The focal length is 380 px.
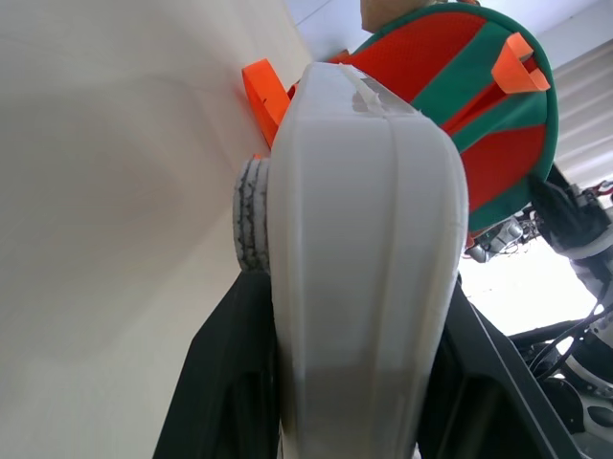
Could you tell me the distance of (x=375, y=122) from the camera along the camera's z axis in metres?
0.06

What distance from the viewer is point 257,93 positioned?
30.5cm

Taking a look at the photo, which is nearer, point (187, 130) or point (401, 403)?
point (401, 403)

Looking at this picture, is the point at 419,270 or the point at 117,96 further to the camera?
the point at 117,96

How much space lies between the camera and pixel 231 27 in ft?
1.13

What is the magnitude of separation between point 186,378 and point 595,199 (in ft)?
1.25

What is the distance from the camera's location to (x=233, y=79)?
31.1 cm

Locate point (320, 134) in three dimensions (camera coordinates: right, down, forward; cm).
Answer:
(0.2, -1.5, 6.0)

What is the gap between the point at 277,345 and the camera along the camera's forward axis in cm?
6.3

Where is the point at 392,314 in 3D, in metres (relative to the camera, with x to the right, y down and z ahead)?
(0.013, 0.013, 0.057)

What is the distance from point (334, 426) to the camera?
0.212 feet

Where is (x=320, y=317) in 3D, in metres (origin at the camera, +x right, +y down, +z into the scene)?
(0.002, 0.013, 0.057)

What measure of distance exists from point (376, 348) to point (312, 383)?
0.01 metres

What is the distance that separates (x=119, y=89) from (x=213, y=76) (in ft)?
0.34

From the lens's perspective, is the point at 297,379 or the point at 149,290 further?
the point at 149,290

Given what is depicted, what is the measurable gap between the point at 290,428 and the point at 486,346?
0.04 m

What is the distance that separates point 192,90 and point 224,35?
107mm

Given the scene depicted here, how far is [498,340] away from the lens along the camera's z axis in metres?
0.06

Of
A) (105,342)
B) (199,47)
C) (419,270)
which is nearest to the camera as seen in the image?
(419,270)

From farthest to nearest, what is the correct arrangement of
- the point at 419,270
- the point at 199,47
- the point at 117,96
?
1. the point at 199,47
2. the point at 117,96
3. the point at 419,270

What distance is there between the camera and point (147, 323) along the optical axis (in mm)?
152

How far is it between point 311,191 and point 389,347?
27 millimetres

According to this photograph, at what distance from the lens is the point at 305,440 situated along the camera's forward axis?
0.07m
